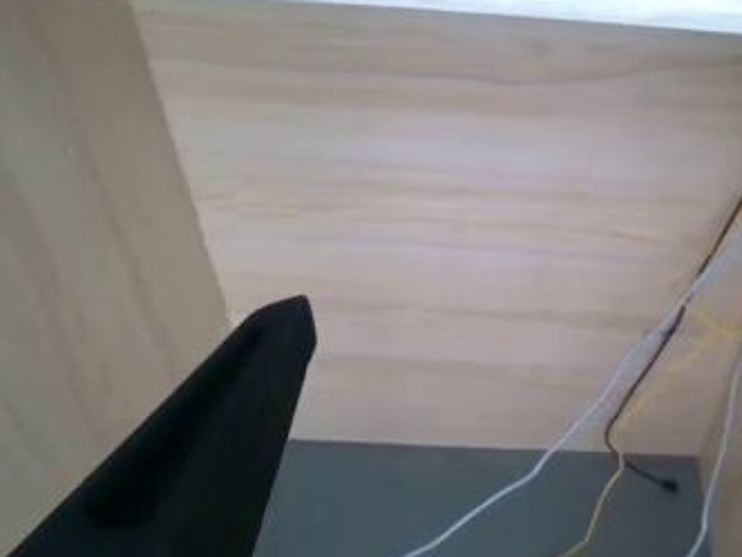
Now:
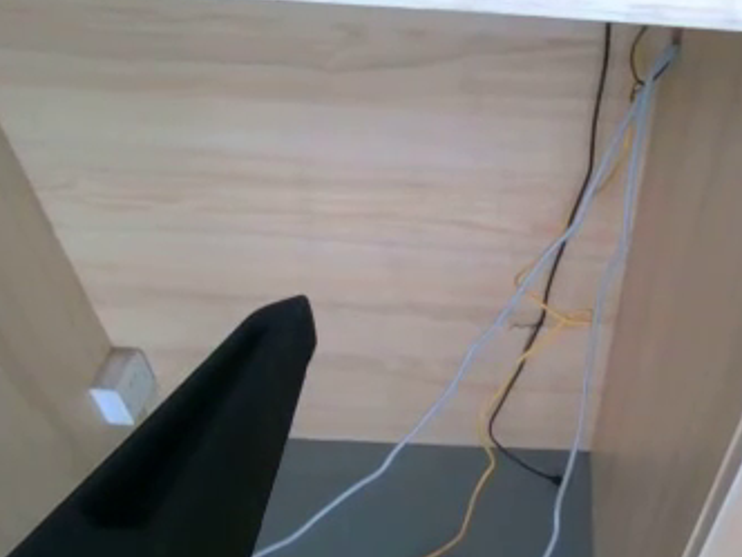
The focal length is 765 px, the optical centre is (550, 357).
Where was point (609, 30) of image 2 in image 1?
out of view
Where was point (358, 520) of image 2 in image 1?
[479, 525]
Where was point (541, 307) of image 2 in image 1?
[677, 315]
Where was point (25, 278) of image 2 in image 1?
[184, 288]
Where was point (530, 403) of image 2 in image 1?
[648, 409]
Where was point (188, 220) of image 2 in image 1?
[341, 230]
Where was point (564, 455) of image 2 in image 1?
[673, 459]
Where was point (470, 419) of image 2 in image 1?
[585, 425]
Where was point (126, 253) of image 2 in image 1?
[271, 263]
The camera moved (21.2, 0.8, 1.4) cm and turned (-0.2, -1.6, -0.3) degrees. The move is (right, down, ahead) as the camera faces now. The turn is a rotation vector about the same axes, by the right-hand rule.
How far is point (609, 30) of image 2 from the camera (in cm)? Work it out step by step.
In image 1: out of view, so can't triangulate
Depth by eye ≈ 74.7 cm
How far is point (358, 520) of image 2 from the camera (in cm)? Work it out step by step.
In image 1: (479, 525)
Lens distortion: small
With the camera's turn undone = (479, 525) rotated by (0.2, 1.6, 0.3) degrees = (500, 522)
Disparity in x = 500 − 358 = 142 px
Pixels from centre = 500 − 550 = -50 px
Depth = (focal length × move right − pixels from centre × move ahead) / disparity = (765 × 21.2 − (-50) × 1.4) / 142 = (16218 − (-70)) / 142 = 16288 / 142 = 114.7 cm
